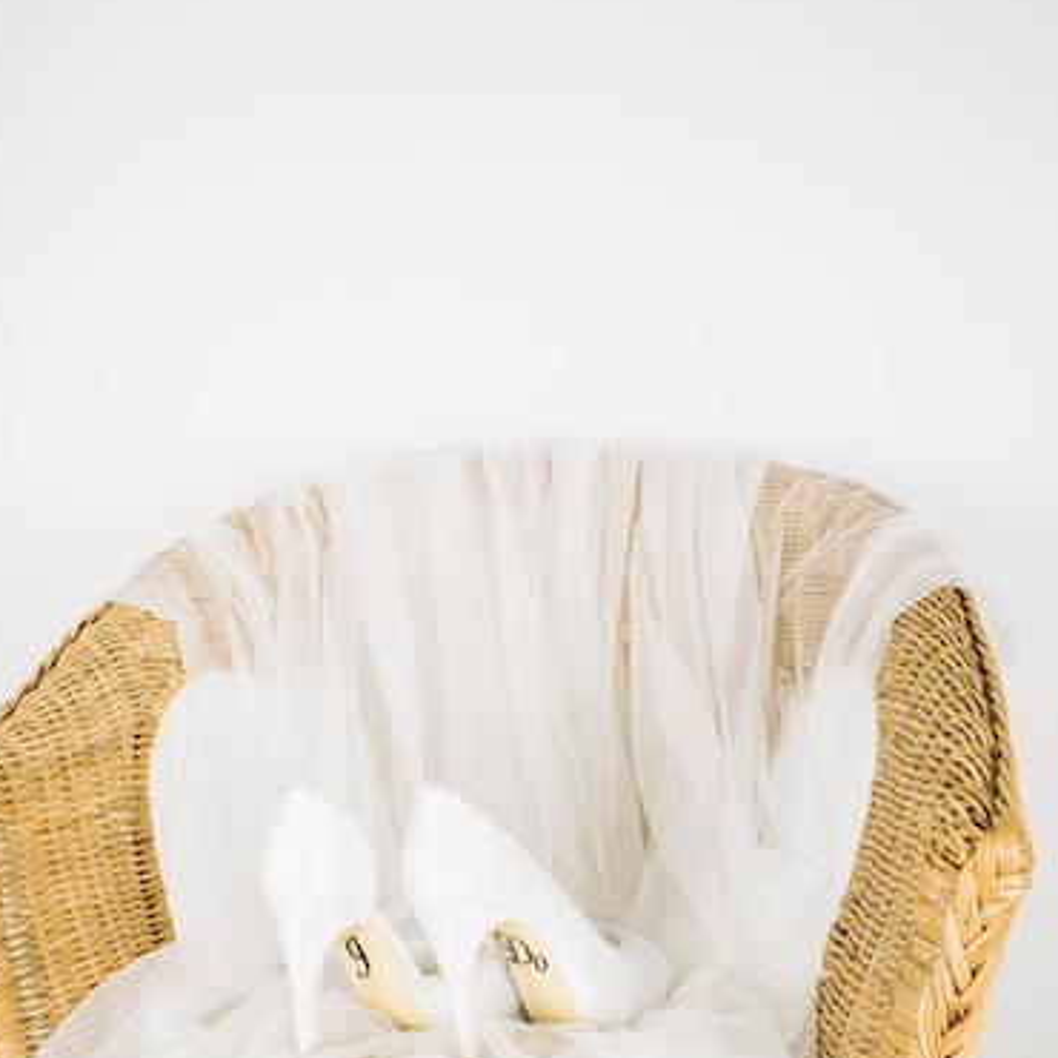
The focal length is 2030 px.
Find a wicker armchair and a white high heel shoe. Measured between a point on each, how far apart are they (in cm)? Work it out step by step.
Wicker armchair: at (885, 965), depth ≈ 110.7 cm
White high heel shoe: at (518, 922), depth ≈ 119.3 cm
Difference in the image plane ≈ 19.7 cm
Depth difference = 119.3 - 110.7 = 8.6 cm
Straight-line distance = sqrt(difference in the image plane^2 + depth difference^2) = sqrt(19.7^2 + 8.6^2) = 21.5 cm
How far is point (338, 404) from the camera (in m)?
1.550
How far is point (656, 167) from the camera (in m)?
1.466
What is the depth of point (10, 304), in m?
1.586
